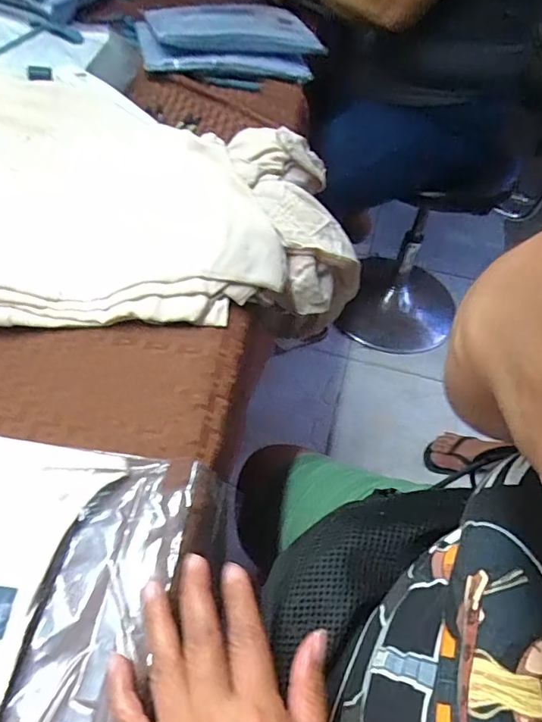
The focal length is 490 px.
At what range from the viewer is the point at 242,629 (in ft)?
0.813

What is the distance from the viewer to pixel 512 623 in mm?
168

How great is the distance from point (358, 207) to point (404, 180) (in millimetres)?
207

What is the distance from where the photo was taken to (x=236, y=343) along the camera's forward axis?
0.412m

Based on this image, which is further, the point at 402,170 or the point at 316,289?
the point at 402,170

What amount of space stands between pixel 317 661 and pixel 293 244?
340 millimetres

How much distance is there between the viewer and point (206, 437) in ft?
1.144

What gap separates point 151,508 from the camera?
310 mm

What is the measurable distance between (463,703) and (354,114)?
3.469 feet

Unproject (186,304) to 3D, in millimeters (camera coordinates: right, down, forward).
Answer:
(-68, -46, 400)

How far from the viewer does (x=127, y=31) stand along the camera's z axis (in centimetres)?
85.5

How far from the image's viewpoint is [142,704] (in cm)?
23.6

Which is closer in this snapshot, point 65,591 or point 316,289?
point 65,591

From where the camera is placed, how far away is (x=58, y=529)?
289 mm

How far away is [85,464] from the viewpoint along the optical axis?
317 millimetres

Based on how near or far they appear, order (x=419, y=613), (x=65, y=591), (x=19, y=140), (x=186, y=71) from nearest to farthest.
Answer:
(x=419, y=613) < (x=65, y=591) < (x=19, y=140) < (x=186, y=71)

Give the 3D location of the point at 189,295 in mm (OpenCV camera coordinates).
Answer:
(-66, -54, 406)

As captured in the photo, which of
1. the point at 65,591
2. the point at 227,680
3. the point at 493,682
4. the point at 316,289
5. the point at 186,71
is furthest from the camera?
the point at 186,71

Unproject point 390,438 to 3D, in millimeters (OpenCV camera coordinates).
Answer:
(289, 188, 1202)

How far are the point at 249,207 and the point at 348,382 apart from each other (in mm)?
881

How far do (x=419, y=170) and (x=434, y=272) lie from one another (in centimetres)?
50.6

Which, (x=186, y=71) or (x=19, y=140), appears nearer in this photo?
(x=19, y=140)

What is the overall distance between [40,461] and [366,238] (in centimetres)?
138.1
